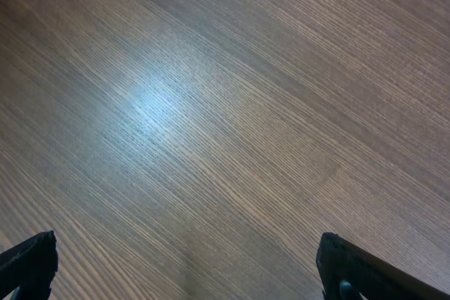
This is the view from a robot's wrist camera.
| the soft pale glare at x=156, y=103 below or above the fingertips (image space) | above |
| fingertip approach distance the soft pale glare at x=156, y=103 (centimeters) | 21 |
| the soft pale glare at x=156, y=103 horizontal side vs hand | left |
